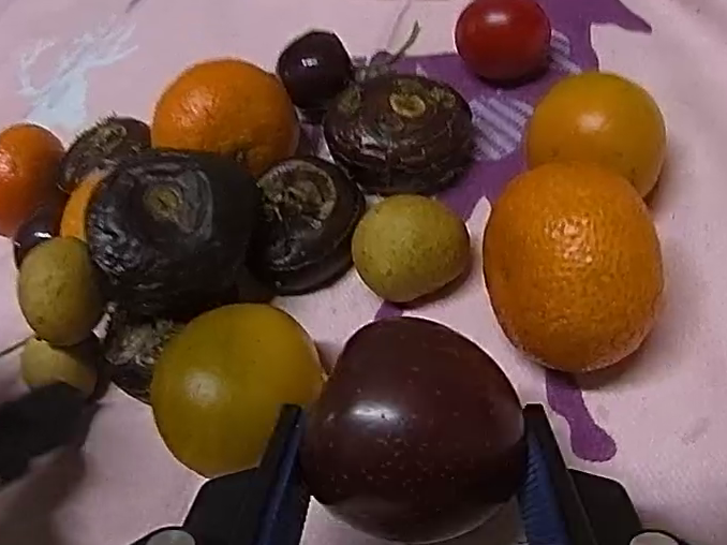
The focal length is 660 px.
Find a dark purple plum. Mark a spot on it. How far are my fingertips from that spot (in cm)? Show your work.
Where the fingertips would meet: pixel (420, 439), depth ≈ 12.9 cm
Dark purple plum: pixel (412, 433), depth ≈ 10.0 cm
Forward = object depth - fingertip depth = 10.0 - 12.9 = -2.9 cm
Right of the fingertips ≈ -0.2 cm
Down from the fingertips ≈ -0.9 cm
Distance = √(forward² + right² + down²) = √((-2.9)² + (-0.2)² + (-0.9)²) = 3.0 cm
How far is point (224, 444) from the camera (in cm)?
12.7
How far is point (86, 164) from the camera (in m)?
0.209
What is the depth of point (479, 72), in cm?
21.2
